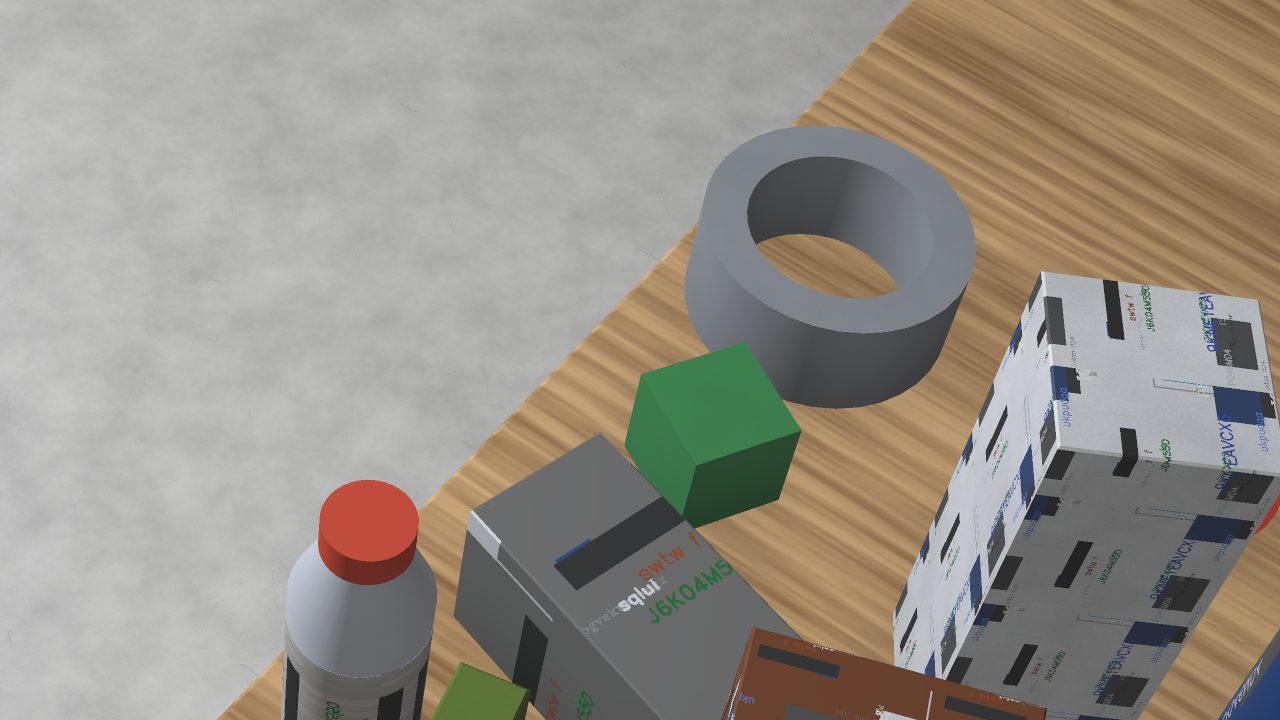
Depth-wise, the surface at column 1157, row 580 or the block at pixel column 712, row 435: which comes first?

the surface at column 1157, row 580

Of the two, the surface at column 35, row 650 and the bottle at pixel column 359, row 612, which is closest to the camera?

the bottle at pixel column 359, row 612

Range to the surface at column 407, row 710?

747 mm

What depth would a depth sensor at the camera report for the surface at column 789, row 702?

626 mm

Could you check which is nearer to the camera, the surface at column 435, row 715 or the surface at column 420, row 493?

the surface at column 435, row 715

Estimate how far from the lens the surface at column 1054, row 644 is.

737 mm

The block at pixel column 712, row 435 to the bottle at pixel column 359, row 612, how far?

187 mm

